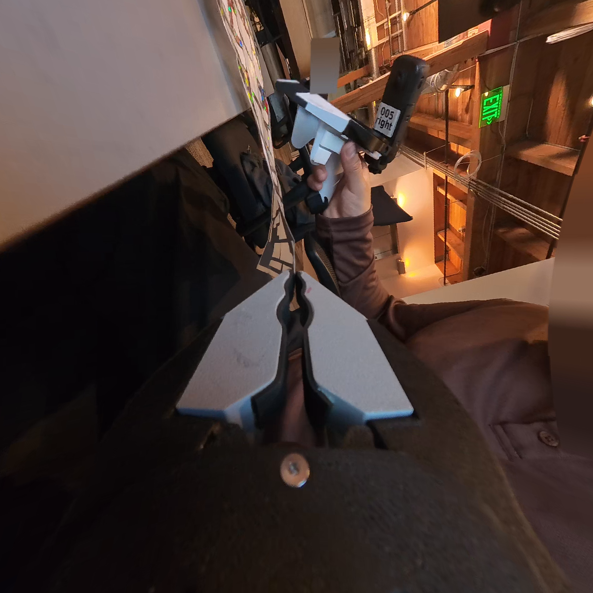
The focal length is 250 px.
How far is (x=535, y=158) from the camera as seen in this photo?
295.8 centimetres

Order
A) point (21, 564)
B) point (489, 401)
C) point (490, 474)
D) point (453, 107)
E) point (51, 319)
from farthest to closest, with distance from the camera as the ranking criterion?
1. point (453, 107)
2. point (489, 401)
3. point (51, 319)
4. point (21, 564)
5. point (490, 474)

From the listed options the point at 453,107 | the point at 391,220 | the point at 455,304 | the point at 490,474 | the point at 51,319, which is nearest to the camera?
the point at 490,474

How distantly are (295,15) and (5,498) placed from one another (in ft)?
1.956

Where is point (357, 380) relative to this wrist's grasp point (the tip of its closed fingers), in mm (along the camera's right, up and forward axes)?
(18, -39, -80)

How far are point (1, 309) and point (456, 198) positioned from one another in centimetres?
619.8

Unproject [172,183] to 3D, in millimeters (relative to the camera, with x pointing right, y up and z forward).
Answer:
(-142, 130, 285)

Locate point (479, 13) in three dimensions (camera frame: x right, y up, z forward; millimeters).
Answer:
(1937, 2998, 2638)

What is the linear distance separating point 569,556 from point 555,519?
2.1 centimetres

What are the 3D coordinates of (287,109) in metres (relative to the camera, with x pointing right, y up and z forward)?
(-0.018, 0.366, 0.487)

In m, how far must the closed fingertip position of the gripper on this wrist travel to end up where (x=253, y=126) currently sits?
1.696

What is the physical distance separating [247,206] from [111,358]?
80.8 cm

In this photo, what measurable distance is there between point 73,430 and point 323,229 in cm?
35.3

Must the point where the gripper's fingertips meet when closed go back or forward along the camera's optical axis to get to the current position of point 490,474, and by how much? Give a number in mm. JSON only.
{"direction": "back", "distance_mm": 100}

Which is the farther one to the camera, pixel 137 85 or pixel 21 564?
pixel 21 564

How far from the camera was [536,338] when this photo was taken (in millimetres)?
277

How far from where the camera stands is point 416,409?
6.5cm

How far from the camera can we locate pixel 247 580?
0.038 meters

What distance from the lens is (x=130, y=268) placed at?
0.786 ft

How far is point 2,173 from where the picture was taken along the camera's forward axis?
0.042 metres

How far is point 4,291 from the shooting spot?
0.678ft

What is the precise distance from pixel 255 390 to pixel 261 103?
0.255 meters

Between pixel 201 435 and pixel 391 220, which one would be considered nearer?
pixel 201 435

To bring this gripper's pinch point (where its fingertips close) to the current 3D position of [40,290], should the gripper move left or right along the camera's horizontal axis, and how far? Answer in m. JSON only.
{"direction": "left", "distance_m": 0.224}

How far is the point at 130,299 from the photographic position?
23.2 cm

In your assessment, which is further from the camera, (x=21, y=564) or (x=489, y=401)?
(x=489, y=401)

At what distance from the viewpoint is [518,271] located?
8.791 ft
